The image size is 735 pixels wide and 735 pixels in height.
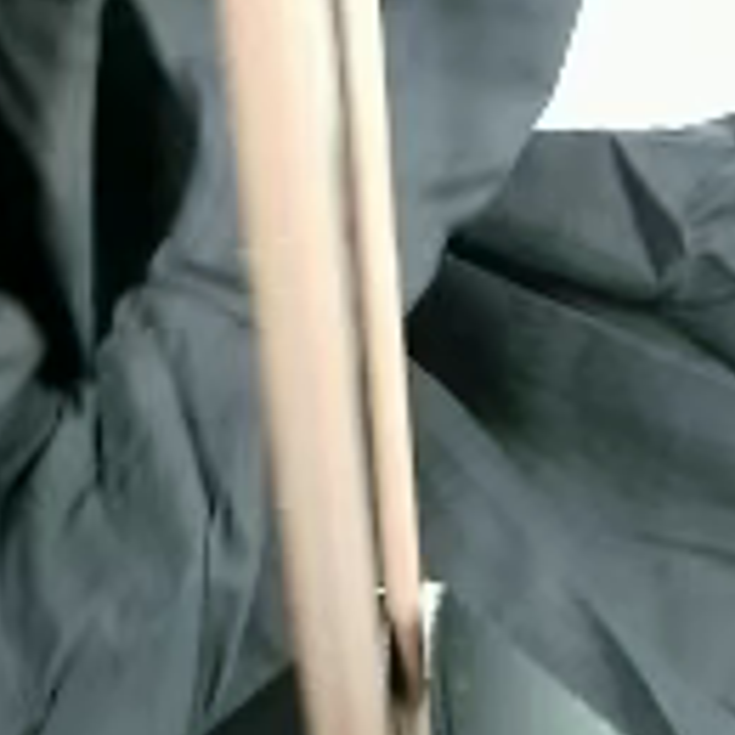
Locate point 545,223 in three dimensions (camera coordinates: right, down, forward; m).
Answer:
(0.040, -0.032, 0.304)

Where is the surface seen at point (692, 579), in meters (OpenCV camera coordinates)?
(0.073, 0.048, 0.303)

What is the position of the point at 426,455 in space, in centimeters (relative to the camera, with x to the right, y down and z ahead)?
(1.2, 1.8, 28.0)

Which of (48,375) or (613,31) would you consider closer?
(48,375)

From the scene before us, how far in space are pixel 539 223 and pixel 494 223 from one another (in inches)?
0.40

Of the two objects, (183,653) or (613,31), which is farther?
(613,31)

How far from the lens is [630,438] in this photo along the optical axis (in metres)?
0.305

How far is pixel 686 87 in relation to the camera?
333 mm

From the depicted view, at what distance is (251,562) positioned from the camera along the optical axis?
0.239 m

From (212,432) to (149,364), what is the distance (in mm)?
16

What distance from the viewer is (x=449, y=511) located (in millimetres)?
275

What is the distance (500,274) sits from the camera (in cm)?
30.6

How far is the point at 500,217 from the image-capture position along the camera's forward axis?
30.3 cm

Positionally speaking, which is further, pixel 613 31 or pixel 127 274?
pixel 613 31

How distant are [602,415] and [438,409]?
4.1cm

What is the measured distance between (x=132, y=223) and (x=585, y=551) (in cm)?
13.2

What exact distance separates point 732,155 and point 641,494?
81mm

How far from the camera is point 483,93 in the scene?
25.6 centimetres

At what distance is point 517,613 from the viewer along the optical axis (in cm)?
27.0

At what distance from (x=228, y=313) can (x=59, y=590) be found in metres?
0.056

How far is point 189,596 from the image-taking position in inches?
9.18
